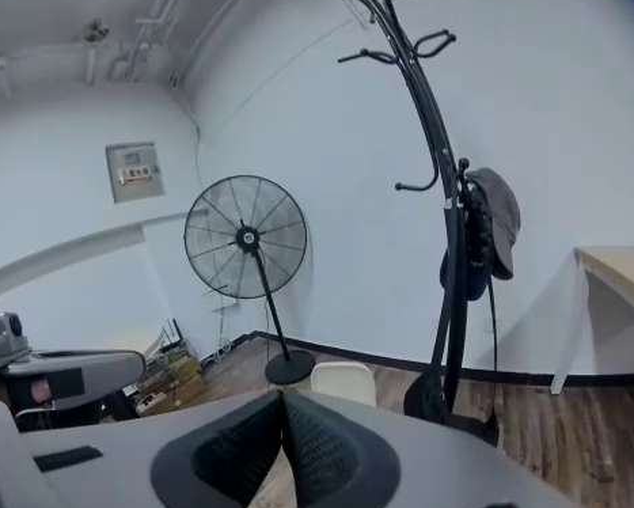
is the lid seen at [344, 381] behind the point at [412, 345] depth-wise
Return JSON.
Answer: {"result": false}
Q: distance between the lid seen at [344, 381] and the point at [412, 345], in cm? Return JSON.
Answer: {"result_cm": 95.3}
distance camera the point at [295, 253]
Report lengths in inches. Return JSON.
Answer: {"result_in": 58.0}
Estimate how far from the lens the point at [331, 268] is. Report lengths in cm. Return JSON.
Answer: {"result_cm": 152.9}
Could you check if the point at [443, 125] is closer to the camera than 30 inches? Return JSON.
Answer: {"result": true}
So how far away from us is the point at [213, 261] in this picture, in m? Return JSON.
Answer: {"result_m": 1.293}
